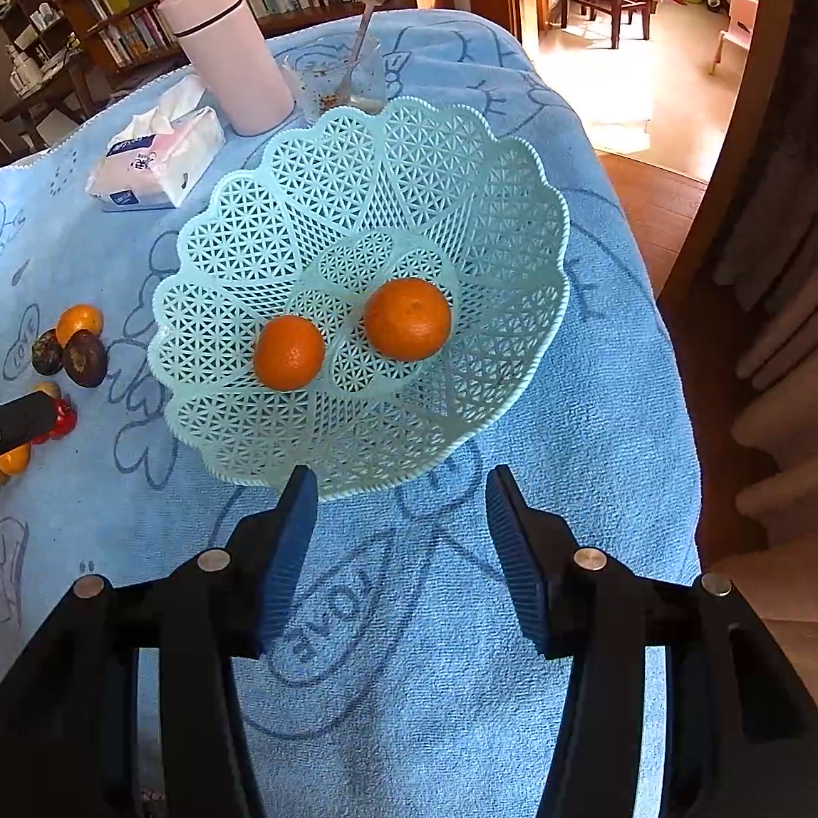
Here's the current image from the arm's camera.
Operator: Would a rightward swipe starting at the large orange fruit @ [404, 313], as seen by the camera, head toward the tissue pack @ [154, 162]?
Robot: no
Operator: If the large orange fruit @ [404, 313] were pushed directly away from the smaller orange @ [80, 316], would it move to the right or left in the image?
Robot: right
Operator: Suppose a robot must pull the smaller orange @ [80, 316], not push it, so it lines up with the image centre. Which side of the smaller orange @ [80, 316] should the gripper hold, right or left?
Robot: right
